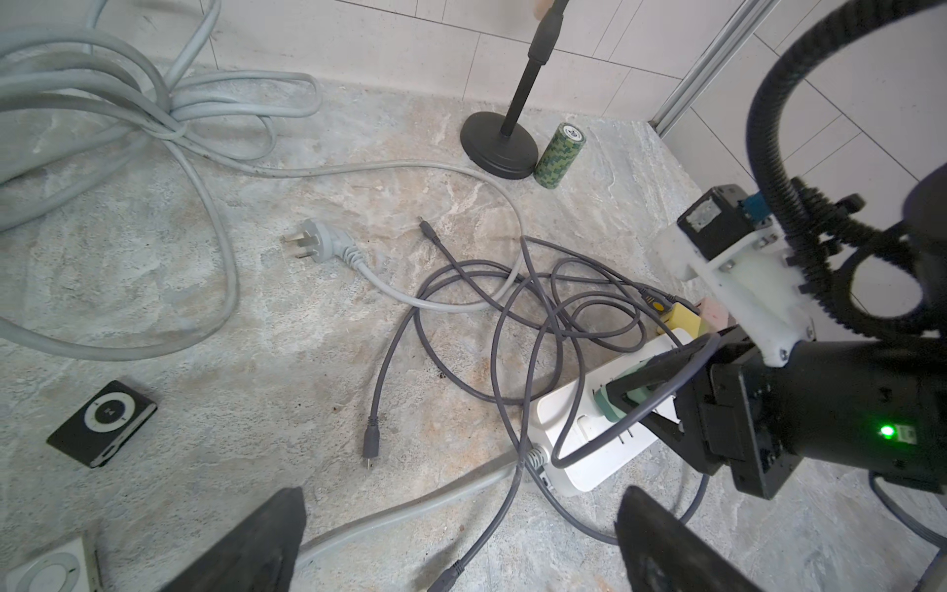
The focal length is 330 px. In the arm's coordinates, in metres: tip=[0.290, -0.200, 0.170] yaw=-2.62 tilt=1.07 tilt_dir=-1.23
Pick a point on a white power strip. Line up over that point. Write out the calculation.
White power strip: at (573, 479)
Spot straight below the gripper: (388, 521)
Offset right in the picture ~ 0.129 m
Offset up in the picture ~ 0.024 m
Picture right, in the arm's axes = (cos(yaw), sin(yaw)) = (cos(-2.62), sin(-2.62)) = (-0.867, -0.498)
Picture up, in the arm's axes = (-sin(yaw), cos(yaw)) = (0.498, -0.867)
Move = offset right * picture right + offset up * picture up = 0.129 * (-0.867, -0.498) + 0.024 * (0.498, -0.867) = (-0.100, -0.085) m
New position = tip + move = (0.290, -0.200) + (-0.100, -0.085) = (0.190, -0.285) m
Distance to move = sqrt((-0.100)**2 + (-0.085)**2) = 0.131 m
Lined up before moving (within 0.02 m)? 0.131 >= 0.02, so no
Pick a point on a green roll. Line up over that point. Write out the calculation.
Green roll: at (567, 142)
Spot straight below the gripper: (388, 521)
Offset right in the picture ~ 0.167 m
Offset up in the picture ~ 0.371 m
Picture right, in the arm's axes = (cos(yaw), sin(yaw)) = (cos(-2.62), sin(-2.62)) = (-0.867, -0.498)
Picture up, in the arm's axes = (-sin(yaw), cos(yaw)) = (0.498, -0.867)
Move = offset right * picture right + offset up * picture up = 0.167 * (-0.867, -0.498) + 0.371 * (0.498, -0.867) = (0.040, -0.405) m
New position = tip + move = (0.290, -0.200) + (0.040, -0.405) = (0.330, -0.605) m
Distance to move = sqrt(0.040**2 + (-0.405)**2) = 0.407 m
Lined up before moving (within 0.02 m)? 0.407 >= 0.02, so no
